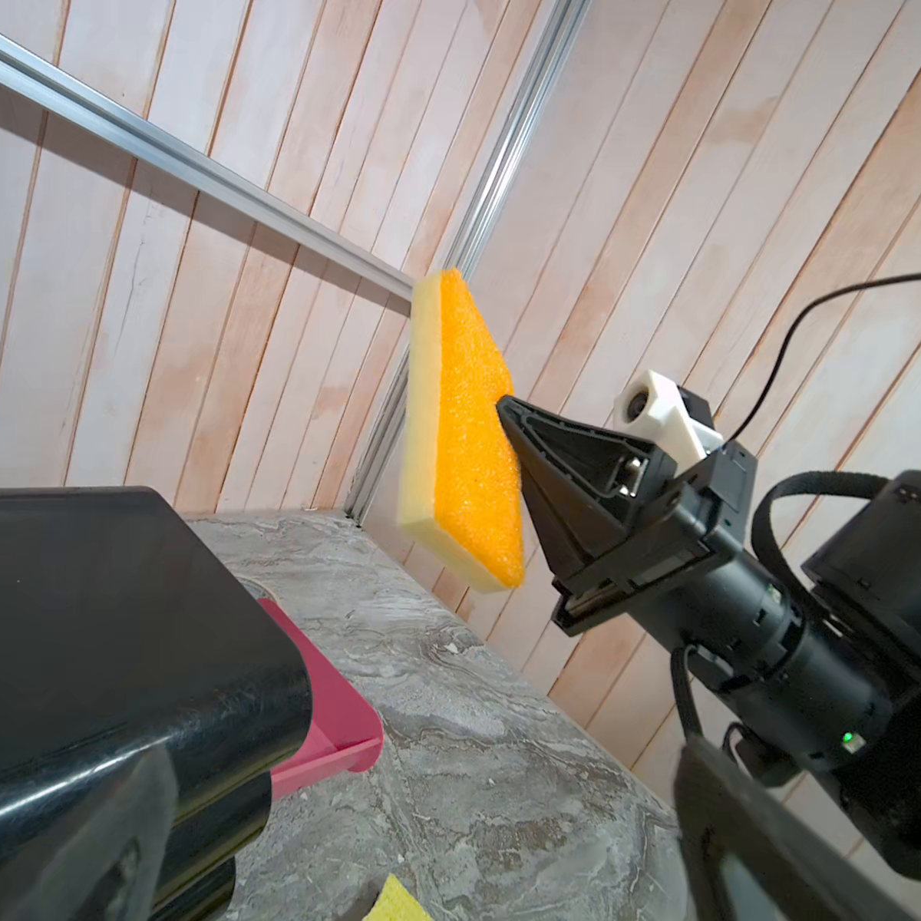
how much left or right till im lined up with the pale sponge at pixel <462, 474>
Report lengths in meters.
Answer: It comes to 0.014 m to the right.
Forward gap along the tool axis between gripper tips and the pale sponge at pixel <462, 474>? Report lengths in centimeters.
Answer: Close to 9.8 cm.
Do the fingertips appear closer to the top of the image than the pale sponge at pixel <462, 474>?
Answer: No.
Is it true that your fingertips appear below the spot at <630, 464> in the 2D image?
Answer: Yes.
